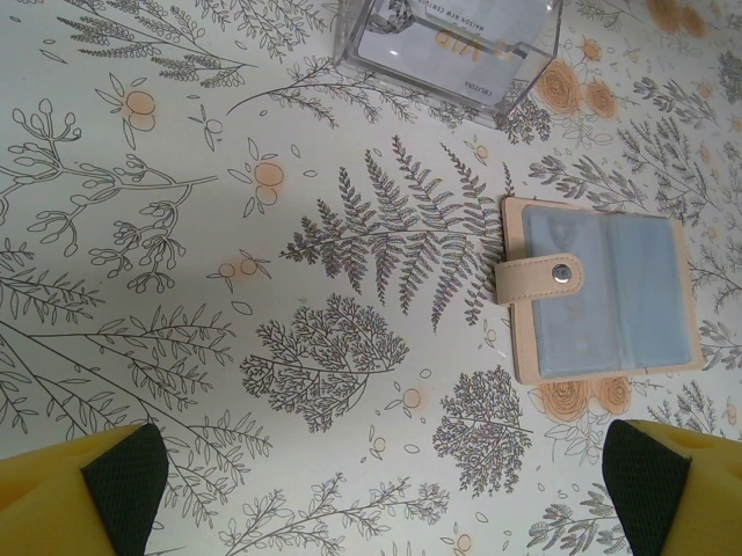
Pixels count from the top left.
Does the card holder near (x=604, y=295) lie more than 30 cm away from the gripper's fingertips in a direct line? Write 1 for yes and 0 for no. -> 0
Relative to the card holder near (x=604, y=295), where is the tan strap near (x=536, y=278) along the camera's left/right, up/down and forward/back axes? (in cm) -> 5.5 cm to the left, 1.0 cm up, 3.9 cm back
